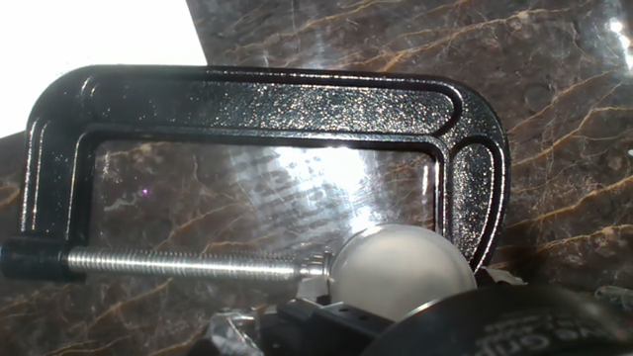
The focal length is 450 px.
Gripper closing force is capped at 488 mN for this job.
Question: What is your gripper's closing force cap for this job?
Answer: My closing force is capped at 488 mN.

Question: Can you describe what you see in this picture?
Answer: A black C-clamp with a silver threaded screw lies on a shiny brown marble-patterned surface, with a pale round object near the screw's tip and dark gripper parts at the bottom edge.

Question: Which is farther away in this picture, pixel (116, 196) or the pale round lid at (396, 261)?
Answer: pixel (116, 196)

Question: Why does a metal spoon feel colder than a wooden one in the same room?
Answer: Metal conducts heat away from your hand faster than wood does.

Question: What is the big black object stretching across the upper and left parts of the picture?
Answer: A C-clamp

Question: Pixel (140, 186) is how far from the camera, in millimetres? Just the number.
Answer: 285

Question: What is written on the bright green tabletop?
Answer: The surface isn't green; it's dark brown with veins.

